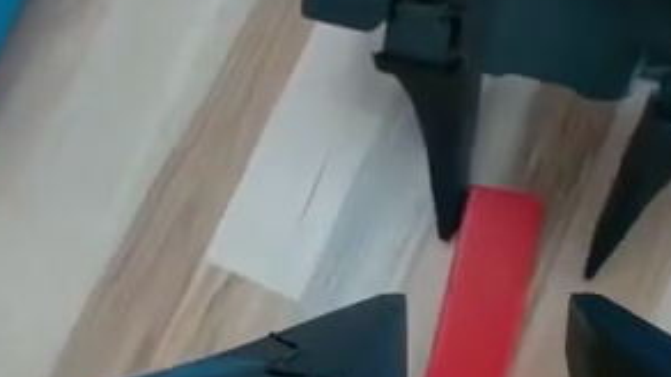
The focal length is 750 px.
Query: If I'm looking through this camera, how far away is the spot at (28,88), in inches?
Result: Looks like 13.5 in.
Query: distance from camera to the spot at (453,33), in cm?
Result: It's about 26.5 cm away.
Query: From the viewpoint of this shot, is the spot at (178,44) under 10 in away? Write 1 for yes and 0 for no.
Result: 0
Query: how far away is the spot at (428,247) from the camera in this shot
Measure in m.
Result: Somewhere near 0.299 m.
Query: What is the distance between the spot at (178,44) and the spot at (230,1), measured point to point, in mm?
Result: 30 mm or so.
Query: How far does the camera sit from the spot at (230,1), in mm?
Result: The camera is 335 mm from the spot at (230,1).
